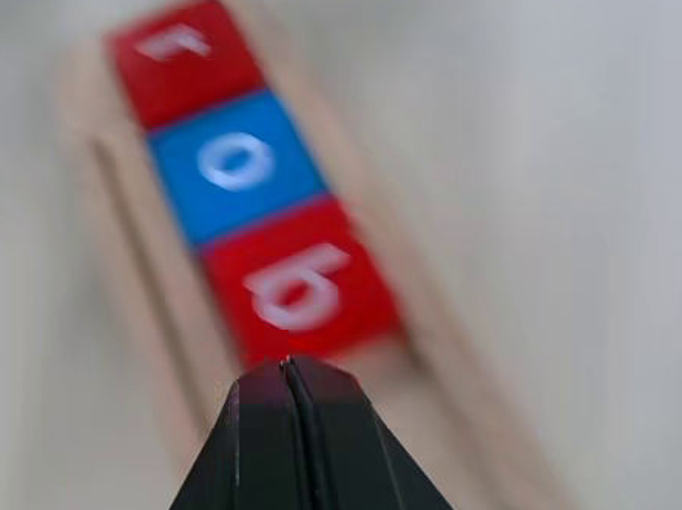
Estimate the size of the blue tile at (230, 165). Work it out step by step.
Physical size ≈ 3.1 cm
Edge pixels: (168, 192), (298, 138)
Size in the image = √((298 − 168)² + (192 − 138)²) = 141 px
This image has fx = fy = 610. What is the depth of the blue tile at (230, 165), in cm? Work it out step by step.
Distance from the camera = focal length × physical size / size in the image = 610 × 3.1 / 141 = 13.4 cm
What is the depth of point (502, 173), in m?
0.142
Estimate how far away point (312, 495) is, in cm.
6.5
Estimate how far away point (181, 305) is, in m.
0.125
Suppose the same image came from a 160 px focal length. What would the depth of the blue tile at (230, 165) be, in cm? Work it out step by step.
Distance from the camera = focal length × physical size / size in the image = 160 × 3.1 / 141 = 3.5 cm
